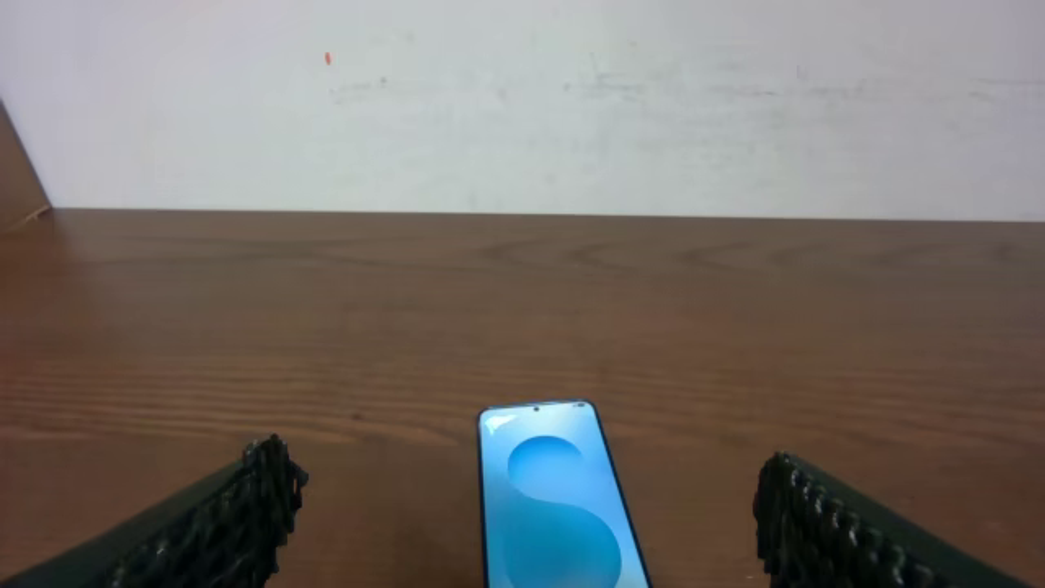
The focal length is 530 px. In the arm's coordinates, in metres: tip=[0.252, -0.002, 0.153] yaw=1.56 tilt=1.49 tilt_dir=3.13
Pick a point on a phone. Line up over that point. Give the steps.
Phone: at (560, 544)
Spot straight below the gripper: below the picture
Gap right in the picture: about 0.020 m
Gap up in the picture: about 0.092 m
Picture right, in the arm's axes = (cos(yaw), sin(yaw)) = (cos(1.56), sin(1.56)) = (0.011, 1.000)
Picture up, in the arm's axes = (-sin(yaw), cos(yaw)) = (-1.000, 0.011)
Move = gap right * picture right + gap up * picture up = 0.020 * (0.011, 1.000) + 0.092 * (-1.000, 0.011) = (-0.092, 0.021) m
Goal = tip + move = (0.252, -0.002) + (-0.092, 0.021) = (0.160, 0.019) m
Length of the move = sqrt((-0.092)^2 + 0.021^2) = 0.094 m
Lined up before moving (within 0.02 m)? 0.094 >= 0.02, so no
